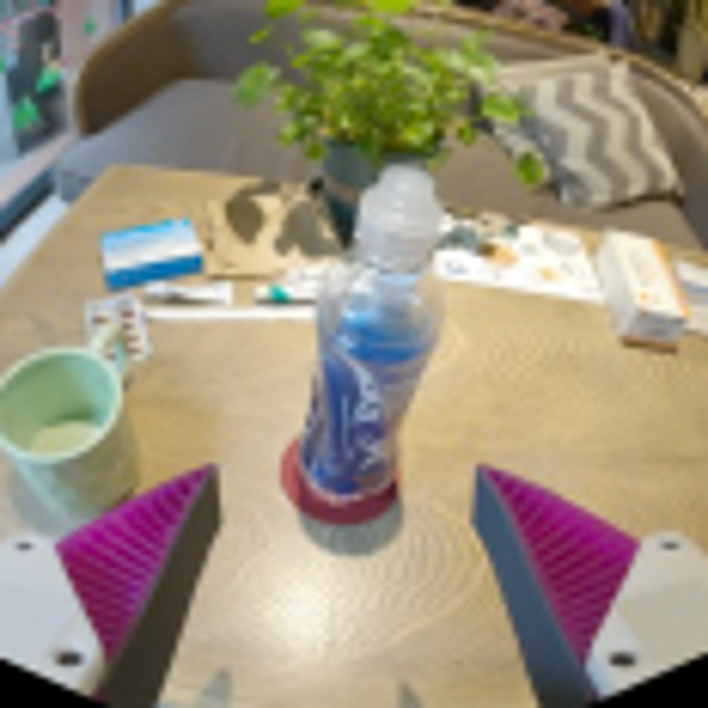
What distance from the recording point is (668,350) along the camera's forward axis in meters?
0.540

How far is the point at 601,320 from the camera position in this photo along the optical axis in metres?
0.566

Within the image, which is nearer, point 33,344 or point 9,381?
point 9,381

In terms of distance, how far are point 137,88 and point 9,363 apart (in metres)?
1.148

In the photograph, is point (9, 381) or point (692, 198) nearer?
point (9, 381)

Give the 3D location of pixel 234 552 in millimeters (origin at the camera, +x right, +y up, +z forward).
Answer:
(-81, -140, 346)

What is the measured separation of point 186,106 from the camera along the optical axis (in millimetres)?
1283

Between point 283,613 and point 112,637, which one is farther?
point 283,613

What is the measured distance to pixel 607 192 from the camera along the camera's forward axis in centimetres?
121.1

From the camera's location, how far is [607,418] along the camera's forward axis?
1.525 ft

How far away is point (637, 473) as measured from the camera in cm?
42.0

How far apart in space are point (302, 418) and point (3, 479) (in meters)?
0.254

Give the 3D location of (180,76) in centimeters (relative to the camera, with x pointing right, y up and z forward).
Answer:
(-53.6, 82.7, 140.0)

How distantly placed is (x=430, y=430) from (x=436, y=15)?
4.655 ft

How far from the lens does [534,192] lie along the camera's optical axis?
1.247 m

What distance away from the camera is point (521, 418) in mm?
458

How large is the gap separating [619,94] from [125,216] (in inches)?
51.37

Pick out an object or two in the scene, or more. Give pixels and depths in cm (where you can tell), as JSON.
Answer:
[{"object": "pale green cup", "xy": [57, 424], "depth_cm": 38.2}, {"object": "clear plastic water bottle", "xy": [375, 363]}, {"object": "potted green plant", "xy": [387, 82], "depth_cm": 49.7}, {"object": "red coaster", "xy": [344, 515], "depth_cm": 36.8}, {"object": "round wooden table", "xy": [582, 418], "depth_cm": 46.4}]
